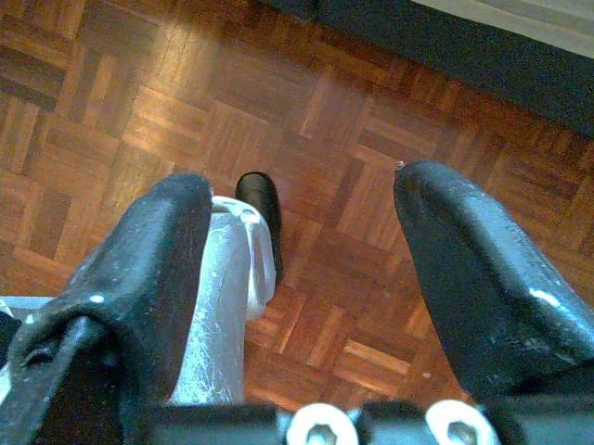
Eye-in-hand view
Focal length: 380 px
Q: In this picture, how far from the camera is the point at [355, 307]?
A: 683 mm
Q: In this picture, how far from the camera is the point at [355, 243]?
A: 666 mm
Q: In this picture, how far from the camera is the point at [508, 387]?
A: 61 mm
Q: In this picture, how far from the camera is the point at [566, 148]?
A: 633 mm
